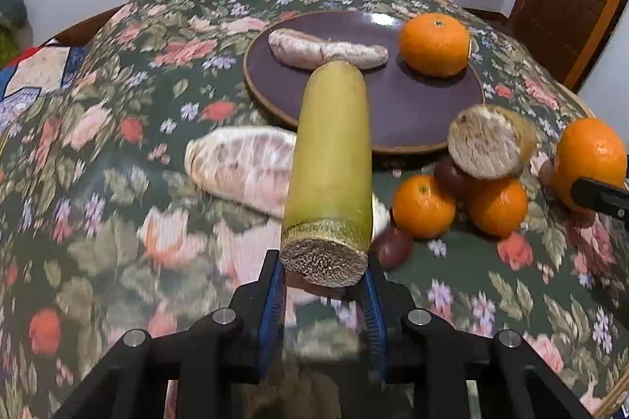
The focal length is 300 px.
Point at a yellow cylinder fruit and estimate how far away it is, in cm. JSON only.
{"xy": [327, 224], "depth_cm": 9.9}
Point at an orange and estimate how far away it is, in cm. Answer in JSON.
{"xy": [434, 43], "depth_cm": 21.0}
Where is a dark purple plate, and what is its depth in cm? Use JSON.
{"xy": [415, 108], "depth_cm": 21.6}
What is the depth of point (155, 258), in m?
0.125
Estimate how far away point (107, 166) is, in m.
0.147
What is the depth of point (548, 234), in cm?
15.4
